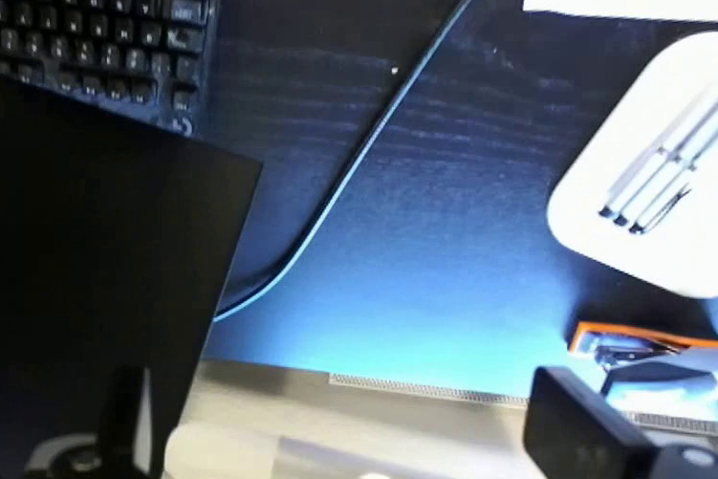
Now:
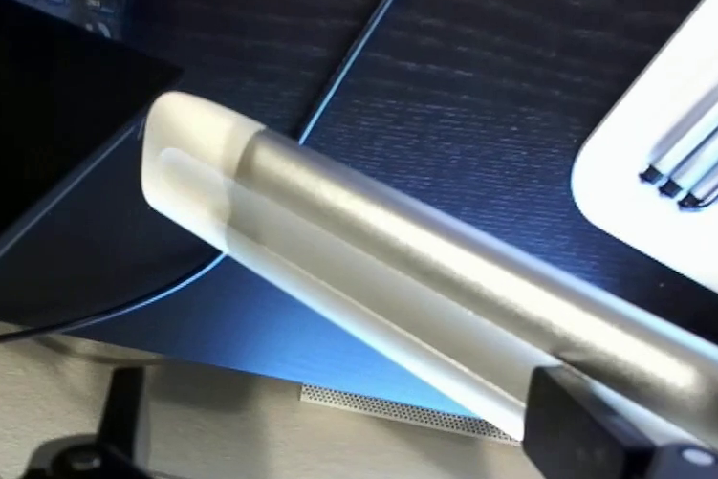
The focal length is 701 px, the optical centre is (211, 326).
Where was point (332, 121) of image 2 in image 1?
[362, 176]
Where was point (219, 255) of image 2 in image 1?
[271, 281]
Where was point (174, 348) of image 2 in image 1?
[233, 354]
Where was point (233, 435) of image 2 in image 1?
[270, 415]
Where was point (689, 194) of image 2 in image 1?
[635, 224]
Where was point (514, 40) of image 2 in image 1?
[500, 114]
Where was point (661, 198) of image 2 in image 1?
[615, 227]
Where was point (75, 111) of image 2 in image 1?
[210, 217]
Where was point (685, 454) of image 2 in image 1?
on the gripper
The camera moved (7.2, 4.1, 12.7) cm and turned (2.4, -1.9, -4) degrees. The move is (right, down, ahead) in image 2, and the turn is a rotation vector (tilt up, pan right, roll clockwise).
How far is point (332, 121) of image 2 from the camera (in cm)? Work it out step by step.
In image 1: (362, 176)
Lens distortion: small
Corrected for the turn = (362, 176) rotated by (-2.4, 1.9, 4) degrees = (394, 217)
Parallax in y = 217 − 121 = 96 px
Pixels from centre = 217 − 326 = -109 px
Depth = (focal length × move down − pixels from centre × move ahead) ÷ parallax = (701 × 4.1 − (-109) × 12.7) ÷ 96 = (2874.1 − (-1384.3)) ÷ 96 = 4258.4 ÷ 96 = 44.4 cm
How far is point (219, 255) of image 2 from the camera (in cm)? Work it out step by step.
In image 1: (271, 281)
Lens distortion: small
Corrected for the turn = (271, 281) rotated by (-2.4, 1.9, 4) degrees = (296, 315)
Parallax in x = 296 − 219 = 77 px
Pixels from centre = 296 − 211 = 85 px
Depth = (focal length × move right − pixels from centre × move ahead) ÷ parallax = (701 × 7.2 − 85 × 12.7) ÷ 77 = (5047.2 − 1079.5) ÷ 77 = 3967.7 ÷ 77 = 51.5 cm
